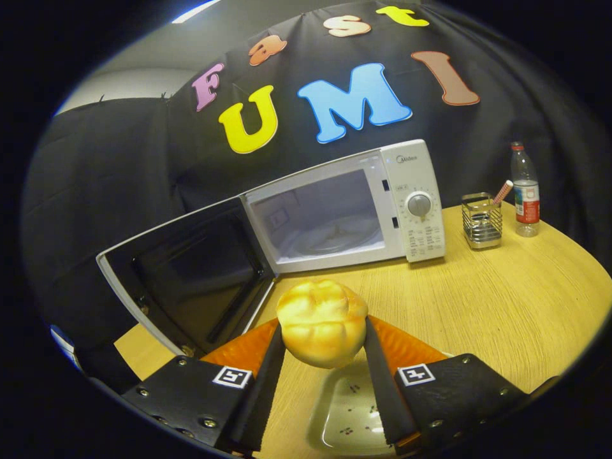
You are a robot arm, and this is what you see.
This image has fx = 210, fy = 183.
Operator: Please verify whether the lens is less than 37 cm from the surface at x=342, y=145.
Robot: no
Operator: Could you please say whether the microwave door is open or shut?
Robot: The microwave door is open.
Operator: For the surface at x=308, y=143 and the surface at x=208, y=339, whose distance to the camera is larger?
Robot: surface at x=308, y=143
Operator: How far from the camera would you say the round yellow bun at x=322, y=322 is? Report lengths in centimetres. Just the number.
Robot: 11.6
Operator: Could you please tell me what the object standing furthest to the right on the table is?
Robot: A clear plastic bottle
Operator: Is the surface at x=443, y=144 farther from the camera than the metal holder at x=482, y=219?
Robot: yes
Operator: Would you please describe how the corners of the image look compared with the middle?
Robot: Black and heavily vignetted
